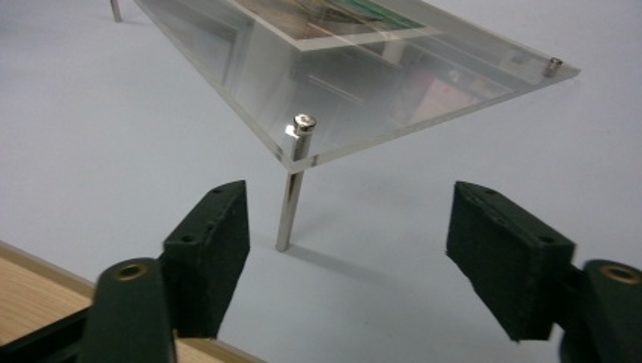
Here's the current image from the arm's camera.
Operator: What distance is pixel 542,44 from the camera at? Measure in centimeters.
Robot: About 26.5 centimetres.
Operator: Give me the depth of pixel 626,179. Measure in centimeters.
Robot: About 17.8 centimetres.
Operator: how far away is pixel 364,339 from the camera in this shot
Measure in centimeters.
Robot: About 13.0 centimetres.
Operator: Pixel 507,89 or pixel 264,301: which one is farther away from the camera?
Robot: Pixel 507,89.
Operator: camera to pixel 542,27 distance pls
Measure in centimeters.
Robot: About 28.4 centimetres.
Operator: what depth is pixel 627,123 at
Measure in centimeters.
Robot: About 20.6 centimetres.
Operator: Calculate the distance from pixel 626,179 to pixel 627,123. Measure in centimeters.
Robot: About 5.2 centimetres.
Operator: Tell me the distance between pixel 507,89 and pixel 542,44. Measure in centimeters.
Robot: About 8.1 centimetres.
